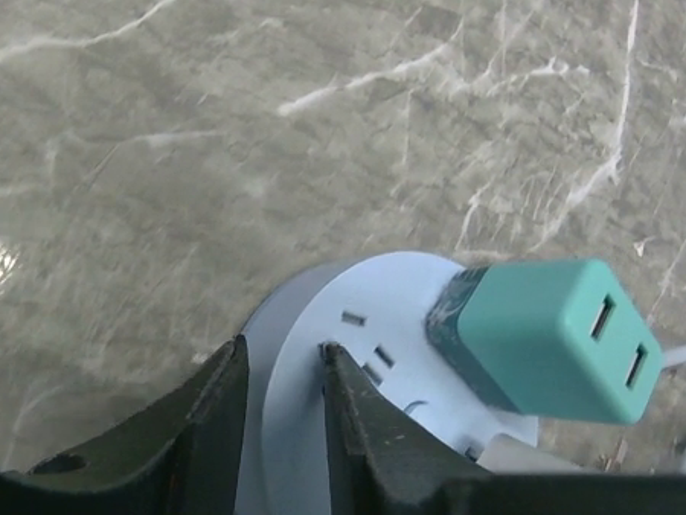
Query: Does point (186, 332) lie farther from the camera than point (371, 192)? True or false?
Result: false
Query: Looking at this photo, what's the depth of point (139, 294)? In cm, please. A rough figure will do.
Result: 16cm
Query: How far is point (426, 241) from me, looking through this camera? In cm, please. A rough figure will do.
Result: 22cm
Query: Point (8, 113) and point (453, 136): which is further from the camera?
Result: point (453, 136)
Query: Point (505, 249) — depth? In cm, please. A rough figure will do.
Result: 24cm
